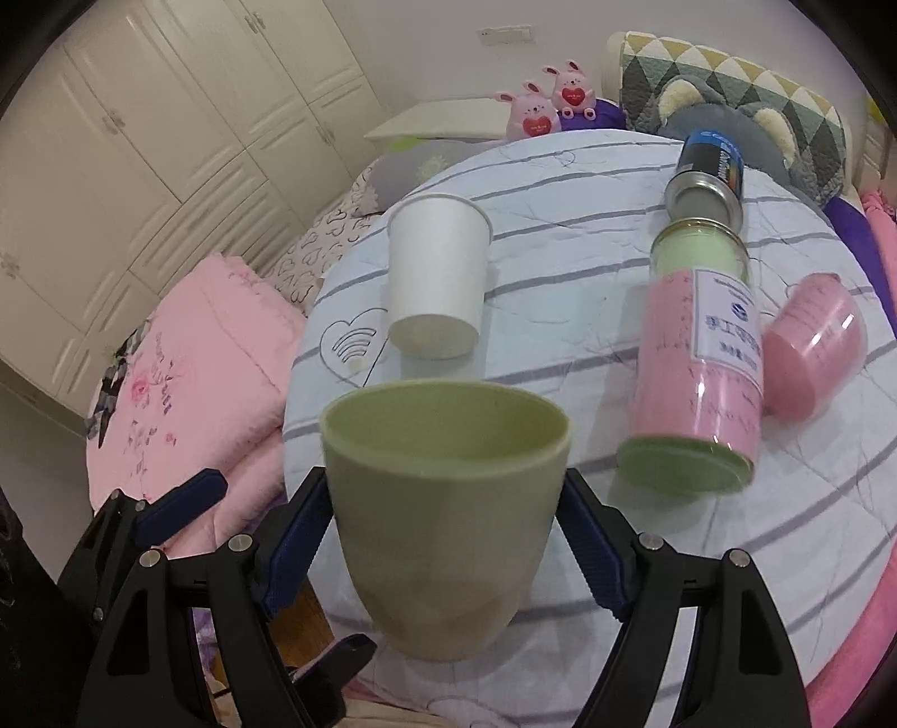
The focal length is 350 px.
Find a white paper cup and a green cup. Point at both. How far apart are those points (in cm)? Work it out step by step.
White paper cup: pixel (440, 236), depth ≈ 19.0 cm
Green cup: pixel (447, 476), depth ≈ 7.4 cm
Gap in the image plane ≈ 10.6 cm
Depth gap = 19.0 - 7.4 = 11.6 cm
Distance = sqrt(gap in the image plane^2 + depth gap^2) = sqrt(10.6^2 + 11.6^2) = 15.7 cm
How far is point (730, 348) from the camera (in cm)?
10.1
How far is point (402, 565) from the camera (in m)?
0.08
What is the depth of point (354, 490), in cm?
8.2
